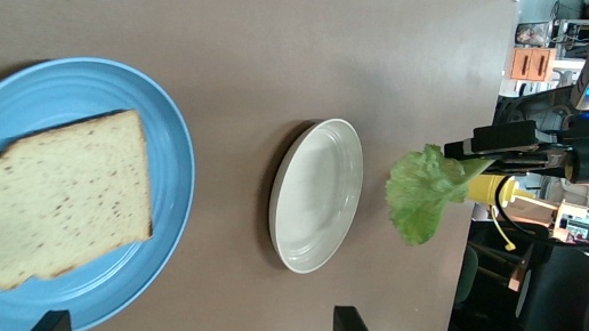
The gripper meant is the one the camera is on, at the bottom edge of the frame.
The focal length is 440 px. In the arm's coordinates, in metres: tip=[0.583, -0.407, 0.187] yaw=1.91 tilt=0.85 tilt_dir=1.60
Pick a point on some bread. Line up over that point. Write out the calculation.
Bread: pixel (42, 208)
Where the gripper would land: (12, 194)
Gap right in the image ≈ 0.017 m
Gap up in the image ≈ -0.015 m
Image right, in the arm's axes = (cos(yaw), sin(yaw)) = (cos(1.91), sin(1.91)) = (-0.333, 0.943)
Image up, in the arm's axes = (-sin(yaw), cos(yaw)) = (-0.943, -0.333)
Move = gap right × image right + gap up × image up = 0.017 × (-0.333, 0.943) + (-0.015) × (-0.943, -0.333) = (0.008, 0.021) m
Target = tip + move = (0.583, -0.407) + (0.008, 0.021) = (0.591, -0.386) m
Length of the move = √(0.008² + 0.021²) = 0.022 m
Lined up to begin with (within 0.02 m)? 0.022 ≥ 0.02, so no
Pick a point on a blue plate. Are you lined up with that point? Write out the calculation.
Blue plate: pixel (53, 94)
Where the gripper would land: (12, 194)
Gap right in the image ≈ 0.040 m
Gap up in the image ≈ 0.057 m
Image right, in the arm's axes = (cos(yaw), sin(yaw)) = (cos(1.91), sin(1.91)) = (-0.333, 0.943)
Image up, in the arm's axes = (-sin(yaw), cos(yaw)) = (-0.943, -0.333)
Move = gap right × image right + gap up × image up = 0.040 × (-0.333, 0.943) + 0.057 × (-0.943, -0.333) = (-0.067, 0.019) m
Target = tip + move = (0.583, -0.407) + (-0.067, 0.019) = (0.516, -0.388) m
Length of the move = √((-0.067)² + 0.019²) = 0.070 m
Lined up (within 0.02 m)? 0.070 ≥ 0.02, so no
